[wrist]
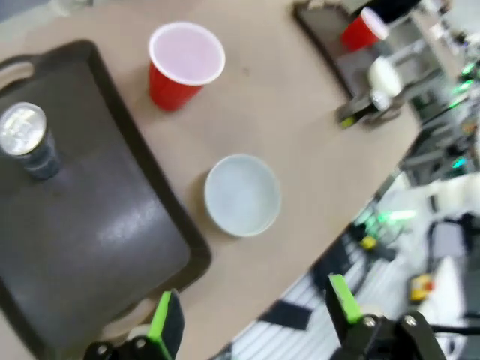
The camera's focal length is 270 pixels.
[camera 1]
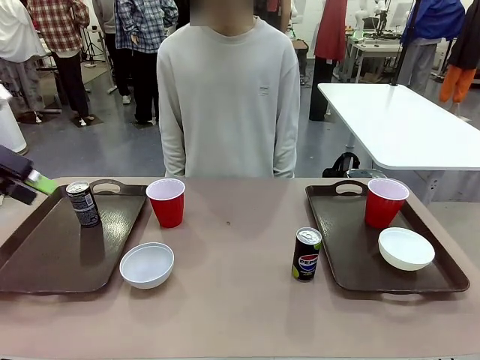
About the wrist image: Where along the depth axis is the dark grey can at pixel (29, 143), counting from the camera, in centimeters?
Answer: 18.3 cm
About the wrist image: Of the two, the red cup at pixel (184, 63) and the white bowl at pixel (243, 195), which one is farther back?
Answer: The white bowl
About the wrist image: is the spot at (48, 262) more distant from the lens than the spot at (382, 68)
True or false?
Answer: False
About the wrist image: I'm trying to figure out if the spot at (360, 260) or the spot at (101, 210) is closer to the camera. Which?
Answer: The spot at (101, 210)
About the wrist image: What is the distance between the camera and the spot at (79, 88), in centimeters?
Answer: 29.6 cm
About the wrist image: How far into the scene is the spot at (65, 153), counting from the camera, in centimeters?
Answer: 28.4 cm
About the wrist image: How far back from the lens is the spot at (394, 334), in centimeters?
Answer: 8.1 cm
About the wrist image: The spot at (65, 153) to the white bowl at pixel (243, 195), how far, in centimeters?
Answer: 25.8 cm
